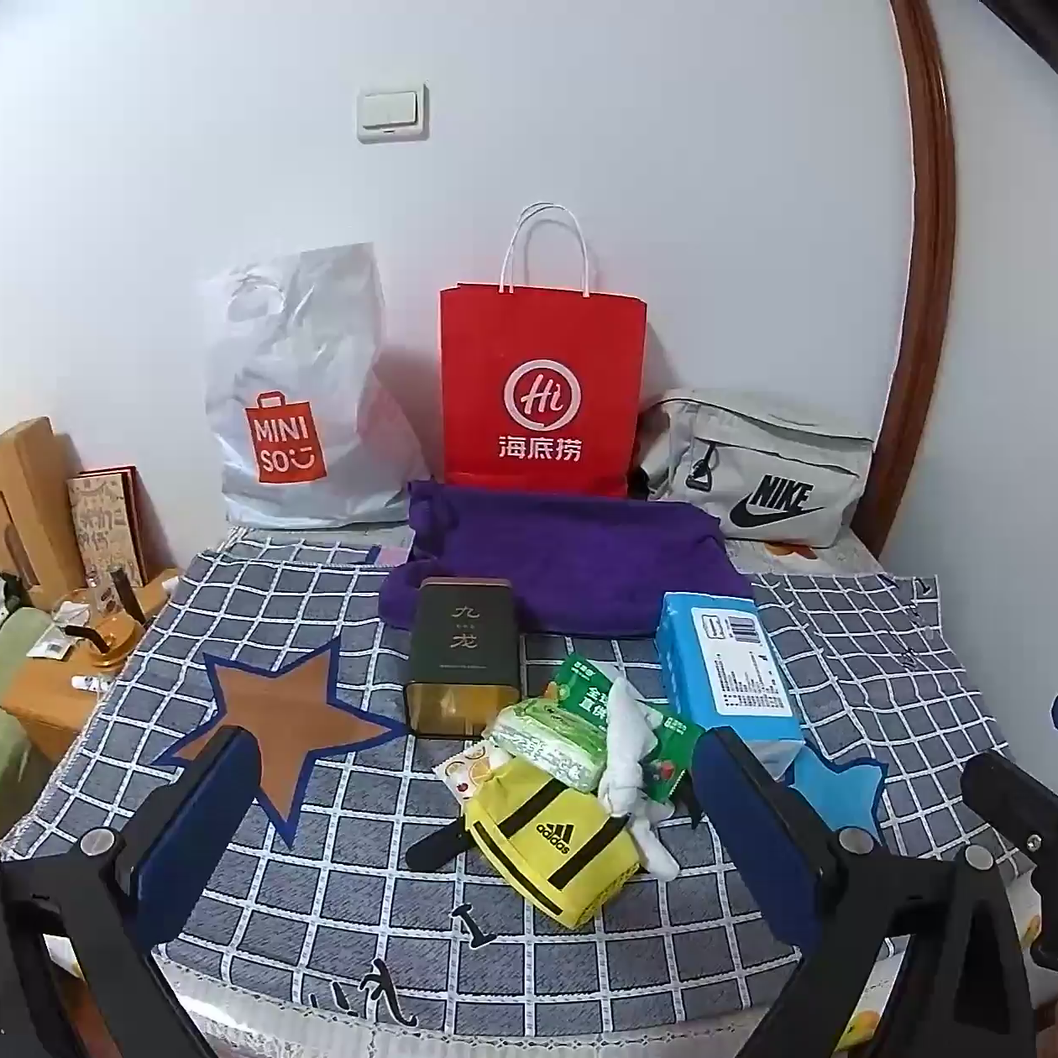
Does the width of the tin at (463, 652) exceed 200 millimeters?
nope
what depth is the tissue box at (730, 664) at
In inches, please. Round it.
roughly 14 inches
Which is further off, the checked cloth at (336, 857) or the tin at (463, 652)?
the tin
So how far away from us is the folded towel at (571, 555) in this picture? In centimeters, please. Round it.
roughly 56 centimeters
